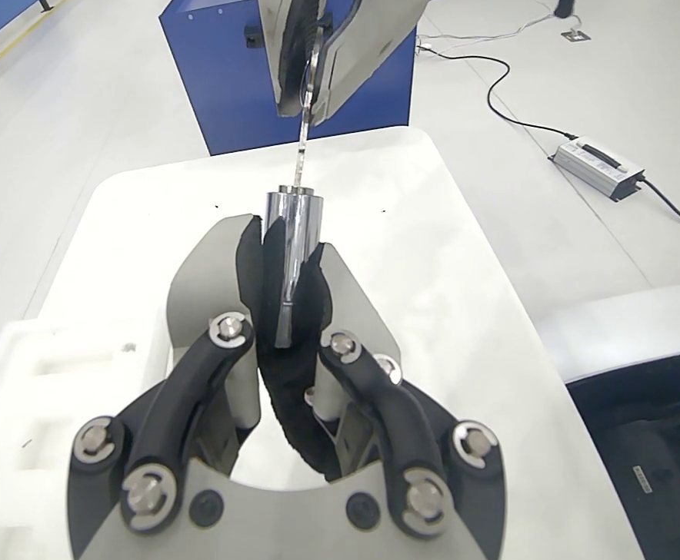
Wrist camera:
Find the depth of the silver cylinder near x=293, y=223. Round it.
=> Approximately 11 centimeters.
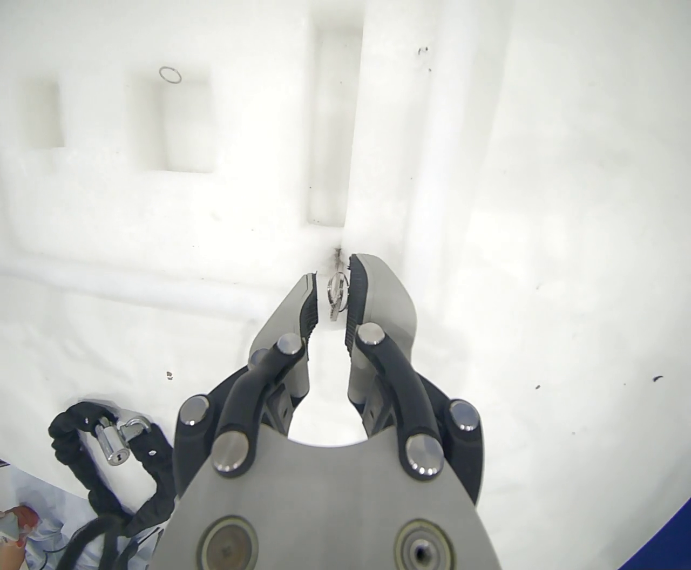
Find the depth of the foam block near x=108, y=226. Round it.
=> Approximately 19 centimeters.
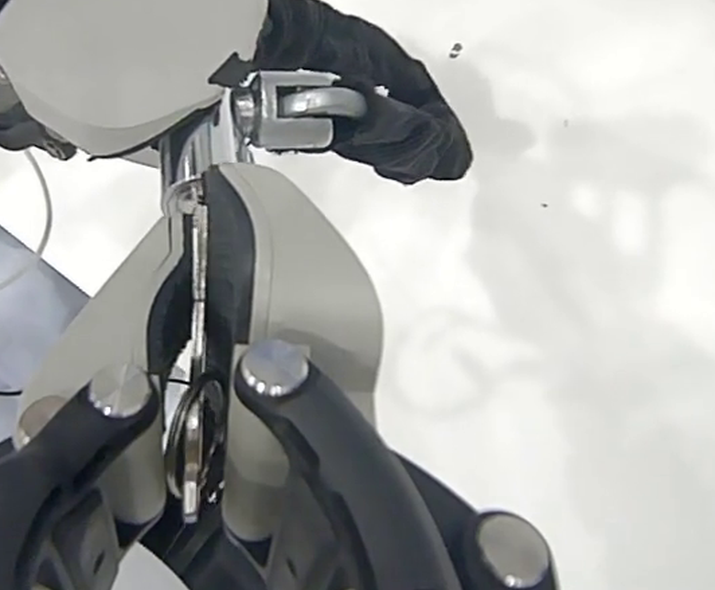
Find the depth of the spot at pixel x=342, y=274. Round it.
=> Approximately 10 centimeters.
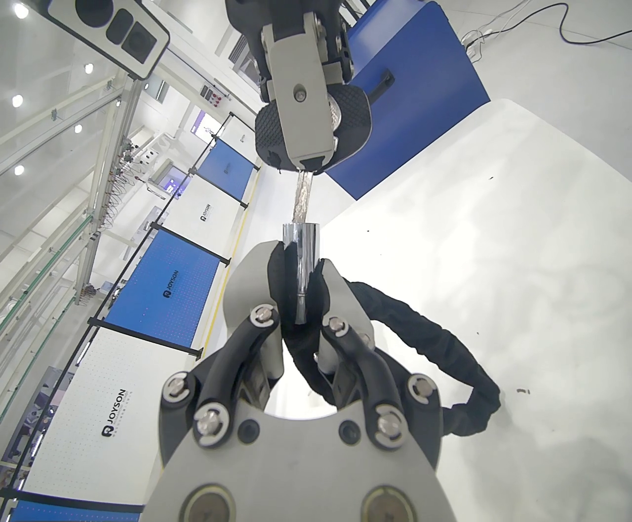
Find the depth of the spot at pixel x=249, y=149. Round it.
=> Approximately 531 centimeters.
